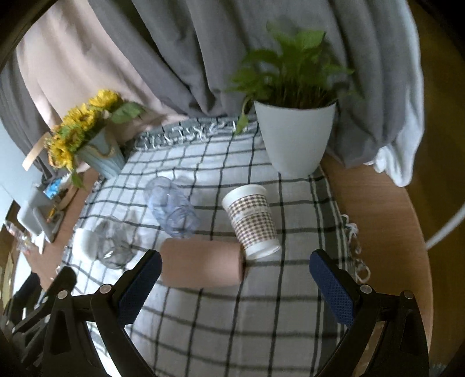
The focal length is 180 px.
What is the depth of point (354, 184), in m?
0.30
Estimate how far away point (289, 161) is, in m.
0.31
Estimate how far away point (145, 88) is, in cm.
43.6
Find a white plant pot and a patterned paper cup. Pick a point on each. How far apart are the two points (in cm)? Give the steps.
White plant pot: at (296, 136), depth ≈ 25.0 cm
Patterned paper cup: at (246, 204), depth ≈ 24.5 cm
Offset across the image ≈ 12.9 cm
Depth offset = 25.0 − 24.5 = 0.5 cm
Straight-line distance = √(offset across the image² + depth offset²) = √(12.9² + 0.5²) = 12.9 cm
